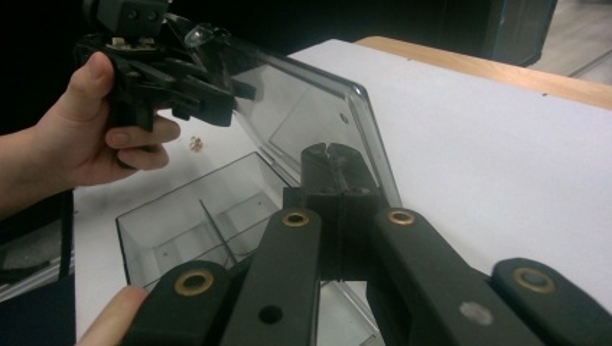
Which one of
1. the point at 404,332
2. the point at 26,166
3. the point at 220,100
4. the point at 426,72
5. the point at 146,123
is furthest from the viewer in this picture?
the point at 426,72

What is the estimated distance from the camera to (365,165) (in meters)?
0.098

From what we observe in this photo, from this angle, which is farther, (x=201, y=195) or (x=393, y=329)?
(x=201, y=195)

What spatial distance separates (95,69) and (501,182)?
32.1 cm

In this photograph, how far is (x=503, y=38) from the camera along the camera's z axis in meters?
1.511

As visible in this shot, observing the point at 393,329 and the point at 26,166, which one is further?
the point at 26,166

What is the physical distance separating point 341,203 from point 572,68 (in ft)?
7.876

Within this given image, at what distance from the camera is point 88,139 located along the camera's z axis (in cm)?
26.9

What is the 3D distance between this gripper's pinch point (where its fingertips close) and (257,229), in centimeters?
16.0

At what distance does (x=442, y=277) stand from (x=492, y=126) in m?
0.327

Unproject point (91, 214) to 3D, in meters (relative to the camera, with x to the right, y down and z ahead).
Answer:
(-0.216, 0.042, 0.314)

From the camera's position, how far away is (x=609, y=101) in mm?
354

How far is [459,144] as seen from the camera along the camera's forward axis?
310 millimetres

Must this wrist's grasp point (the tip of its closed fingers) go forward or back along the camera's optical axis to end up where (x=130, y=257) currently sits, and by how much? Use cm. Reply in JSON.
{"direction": "forward", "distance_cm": 9.9}

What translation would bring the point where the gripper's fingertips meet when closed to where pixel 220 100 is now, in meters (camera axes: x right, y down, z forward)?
(-0.066, -0.055, 0.098)

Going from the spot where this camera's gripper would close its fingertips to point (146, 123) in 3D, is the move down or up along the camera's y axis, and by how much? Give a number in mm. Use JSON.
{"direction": "up", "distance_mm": 45}

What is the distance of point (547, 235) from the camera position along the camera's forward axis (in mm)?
217

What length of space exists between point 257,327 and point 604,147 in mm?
359

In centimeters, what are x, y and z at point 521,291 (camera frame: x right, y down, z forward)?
(3.8, 2.1, 5.5)

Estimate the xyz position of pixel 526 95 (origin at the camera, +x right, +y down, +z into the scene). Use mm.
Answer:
(256, -89, 361)

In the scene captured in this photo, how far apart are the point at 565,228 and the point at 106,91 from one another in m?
0.346

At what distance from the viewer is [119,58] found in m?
0.223

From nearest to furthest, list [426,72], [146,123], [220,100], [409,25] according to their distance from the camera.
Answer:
[220,100], [146,123], [426,72], [409,25]

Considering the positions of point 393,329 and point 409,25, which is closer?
point 393,329

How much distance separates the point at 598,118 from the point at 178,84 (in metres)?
0.390

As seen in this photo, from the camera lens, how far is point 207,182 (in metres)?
0.258

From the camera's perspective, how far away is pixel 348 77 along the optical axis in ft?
1.563
